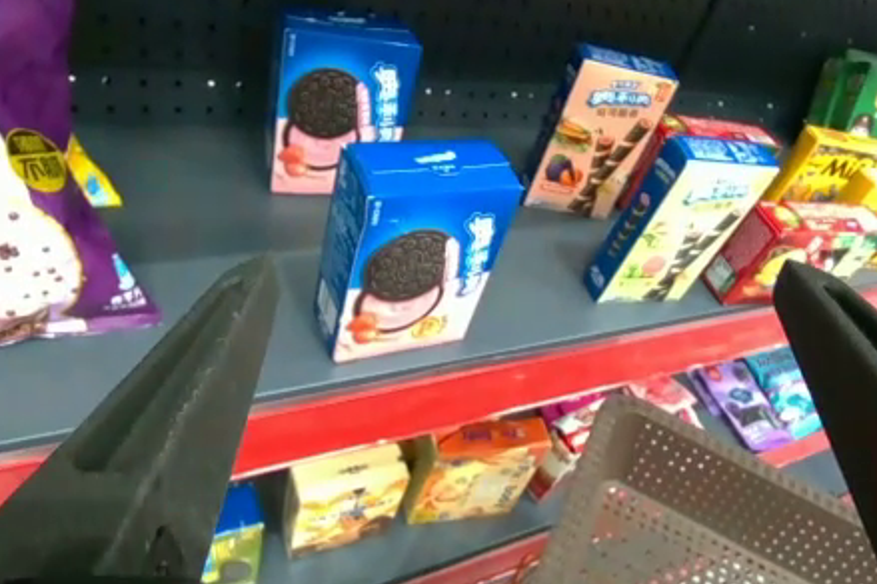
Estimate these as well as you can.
Edge to edge, the blue biscuit box at (428, 195) spans 109 mm.
From the viewpoint of this photo, the blue biscuit box at (428, 195) is 355 mm away.
